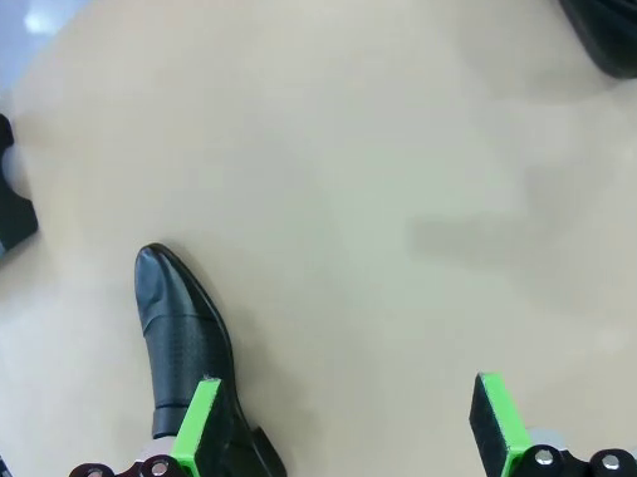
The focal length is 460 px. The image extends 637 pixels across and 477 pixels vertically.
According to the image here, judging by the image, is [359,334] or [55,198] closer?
[359,334]

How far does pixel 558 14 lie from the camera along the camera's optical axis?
267 millimetres

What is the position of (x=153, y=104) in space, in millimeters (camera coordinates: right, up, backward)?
(-153, 125, -393)

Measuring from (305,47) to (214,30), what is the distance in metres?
0.089

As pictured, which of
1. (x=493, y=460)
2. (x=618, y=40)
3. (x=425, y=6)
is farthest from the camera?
(x=425, y=6)

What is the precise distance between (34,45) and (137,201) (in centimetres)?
180.5

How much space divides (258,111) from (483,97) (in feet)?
0.576

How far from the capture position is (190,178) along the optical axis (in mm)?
391

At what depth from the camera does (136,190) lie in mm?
415

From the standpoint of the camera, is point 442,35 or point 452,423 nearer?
point 442,35

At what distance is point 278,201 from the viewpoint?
1.200 ft

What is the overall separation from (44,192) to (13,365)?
298 mm

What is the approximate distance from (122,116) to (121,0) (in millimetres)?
124

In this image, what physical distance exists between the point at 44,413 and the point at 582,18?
30.28 inches

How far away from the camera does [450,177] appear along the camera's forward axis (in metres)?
0.316

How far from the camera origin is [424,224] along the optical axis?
0.329m

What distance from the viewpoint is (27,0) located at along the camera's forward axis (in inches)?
63.27

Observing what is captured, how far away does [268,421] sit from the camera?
408 mm

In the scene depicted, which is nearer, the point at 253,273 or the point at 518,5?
the point at 518,5

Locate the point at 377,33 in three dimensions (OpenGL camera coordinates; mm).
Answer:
(42, 154, -316)

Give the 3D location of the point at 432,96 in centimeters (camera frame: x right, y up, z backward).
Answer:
(8.1, 10.3, -31.0)

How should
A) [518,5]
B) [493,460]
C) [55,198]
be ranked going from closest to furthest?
1. [493,460]
2. [518,5]
3. [55,198]

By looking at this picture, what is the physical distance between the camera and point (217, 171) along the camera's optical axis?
380 mm
